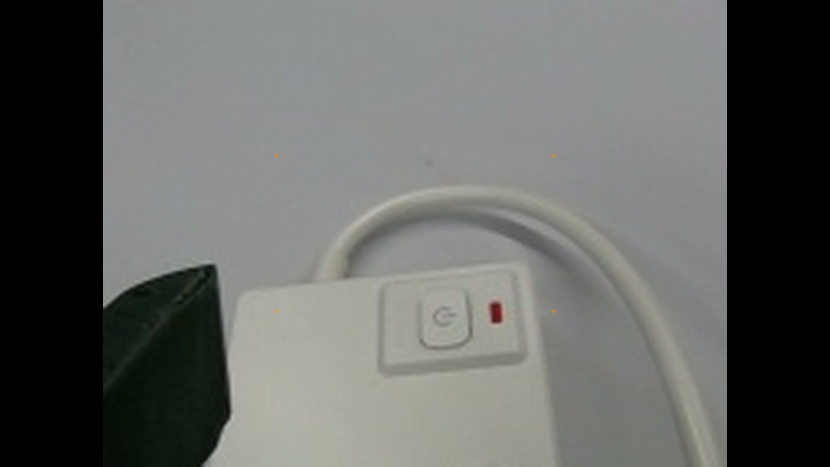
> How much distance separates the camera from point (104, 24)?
35.7 centimetres
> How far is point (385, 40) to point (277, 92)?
5.2 centimetres
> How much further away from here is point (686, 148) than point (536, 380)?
7.3 centimetres
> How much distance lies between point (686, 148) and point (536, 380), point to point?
11.9 centimetres
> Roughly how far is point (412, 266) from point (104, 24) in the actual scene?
22.5 centimetres
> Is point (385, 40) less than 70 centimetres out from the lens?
yes
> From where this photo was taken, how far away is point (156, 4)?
36.1 centimetres
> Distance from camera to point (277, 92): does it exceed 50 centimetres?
no
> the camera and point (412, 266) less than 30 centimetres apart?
yes
